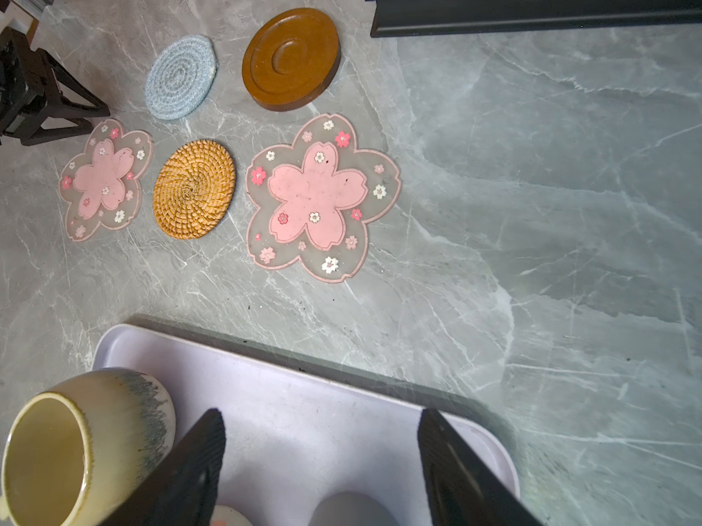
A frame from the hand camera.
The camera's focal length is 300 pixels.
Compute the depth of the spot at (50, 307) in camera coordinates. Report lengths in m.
0.325 m.
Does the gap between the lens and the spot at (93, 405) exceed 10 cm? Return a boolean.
True
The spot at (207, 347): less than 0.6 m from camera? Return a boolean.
True
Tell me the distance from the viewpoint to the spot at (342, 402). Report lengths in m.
0.238 m.
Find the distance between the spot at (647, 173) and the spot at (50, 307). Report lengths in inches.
23.3 in.
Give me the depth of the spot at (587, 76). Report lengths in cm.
24.9 cm.
